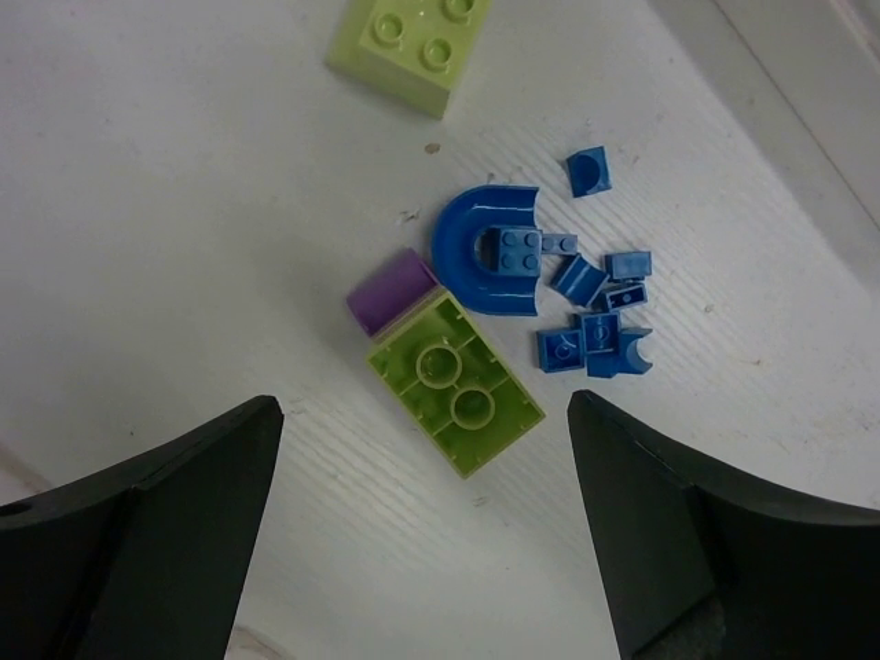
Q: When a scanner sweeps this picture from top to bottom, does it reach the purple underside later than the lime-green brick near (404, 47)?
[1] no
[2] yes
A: [2] yes
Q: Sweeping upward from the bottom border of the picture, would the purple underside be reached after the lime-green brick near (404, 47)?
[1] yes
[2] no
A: [2] no
